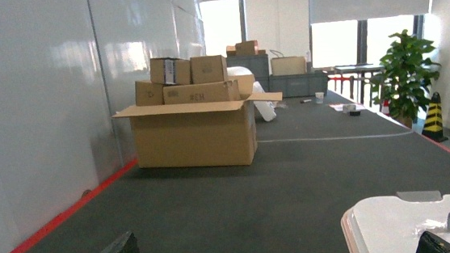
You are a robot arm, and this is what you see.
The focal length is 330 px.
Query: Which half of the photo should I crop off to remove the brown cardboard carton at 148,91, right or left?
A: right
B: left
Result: B
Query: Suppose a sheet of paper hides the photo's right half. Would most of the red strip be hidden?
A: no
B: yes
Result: A
